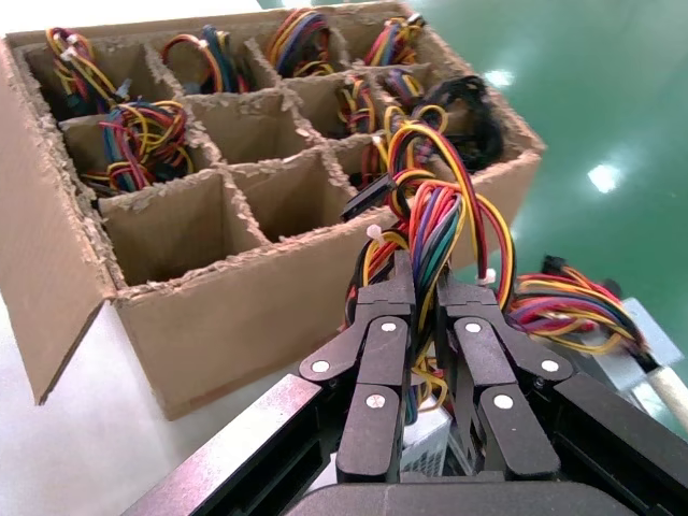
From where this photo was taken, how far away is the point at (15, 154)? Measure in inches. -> Roughly 13.6 in from the viewpoint.
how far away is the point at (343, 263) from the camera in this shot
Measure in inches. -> 14.5 in from the camera.
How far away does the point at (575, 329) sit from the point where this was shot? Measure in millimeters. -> The point at (575, 329) sits about 368 mm away.
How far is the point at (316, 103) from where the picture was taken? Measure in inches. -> 18.7 in.
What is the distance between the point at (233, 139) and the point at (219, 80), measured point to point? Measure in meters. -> It's about 0.055 m.
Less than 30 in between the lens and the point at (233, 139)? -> Yes.
